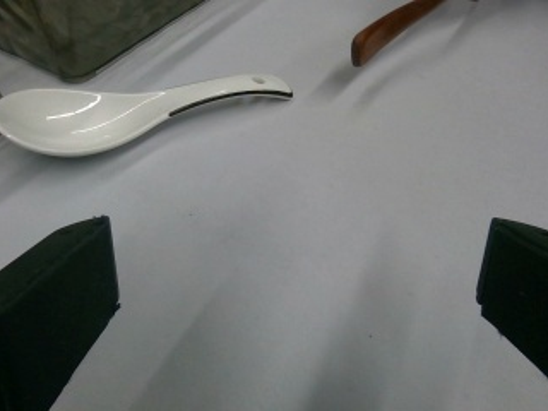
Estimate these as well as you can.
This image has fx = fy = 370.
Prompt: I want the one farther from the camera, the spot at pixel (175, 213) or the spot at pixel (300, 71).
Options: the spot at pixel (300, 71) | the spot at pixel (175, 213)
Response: the spot at pixel (300, 71)

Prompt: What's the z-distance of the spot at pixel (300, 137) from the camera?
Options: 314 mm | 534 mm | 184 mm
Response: 184 mm

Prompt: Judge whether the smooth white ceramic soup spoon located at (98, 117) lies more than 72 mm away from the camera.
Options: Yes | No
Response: Yes

